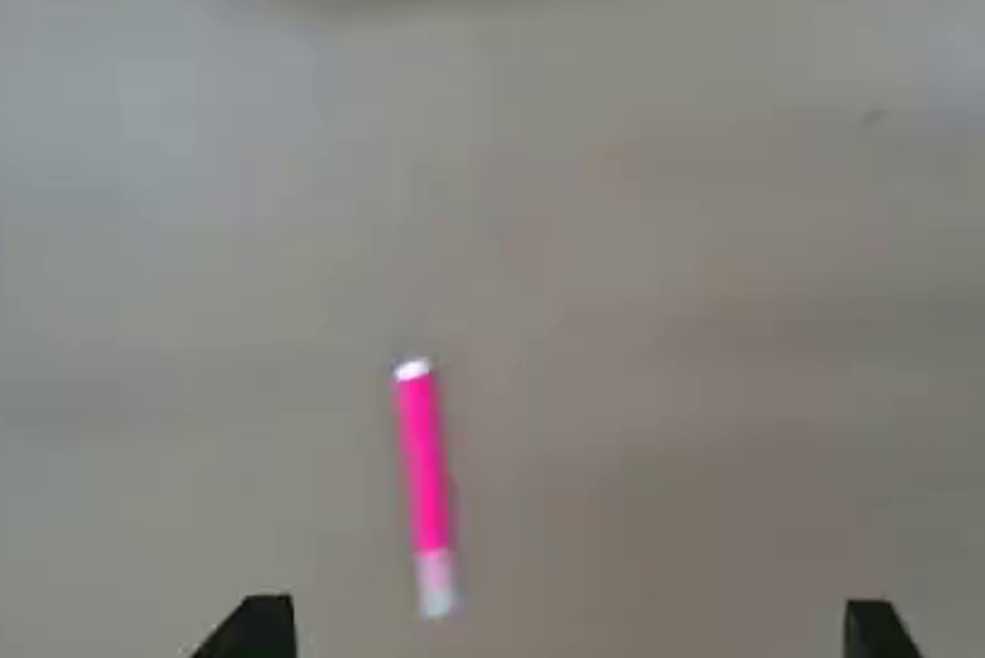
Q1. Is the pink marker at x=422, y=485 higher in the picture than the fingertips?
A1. yep

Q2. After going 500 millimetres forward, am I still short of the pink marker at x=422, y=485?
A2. nope

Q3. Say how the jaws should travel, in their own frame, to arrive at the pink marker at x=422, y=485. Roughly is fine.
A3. left: 98 millimetres, down: 75 millimetres and forward: 300 millimetres

